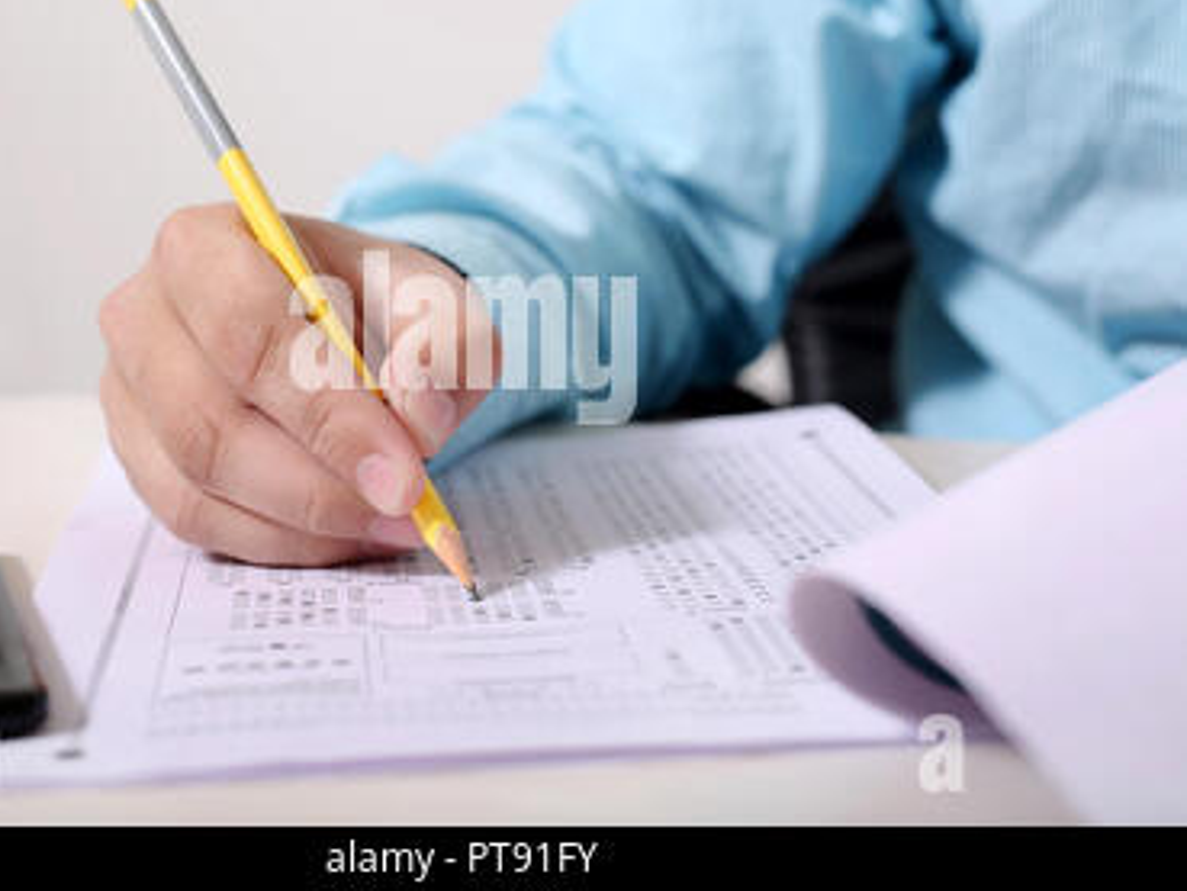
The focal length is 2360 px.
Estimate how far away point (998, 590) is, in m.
0.492
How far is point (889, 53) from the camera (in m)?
0.839
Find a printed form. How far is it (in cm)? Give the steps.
Position in the image: (506, 667)
Edge pixels: (4, 751), (931, 493)
Size in pixels = √((931 − 4)² + (751 − 493)²) = 962 px
Real size ≈ 23.4 cm
Depth = focal length × real size ÷ size in pixels = 2360 × 23.4 ÷ 962 = 57.4 cm
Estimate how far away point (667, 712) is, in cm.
52.6
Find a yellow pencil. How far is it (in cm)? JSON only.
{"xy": [278, 246], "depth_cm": 62.9}
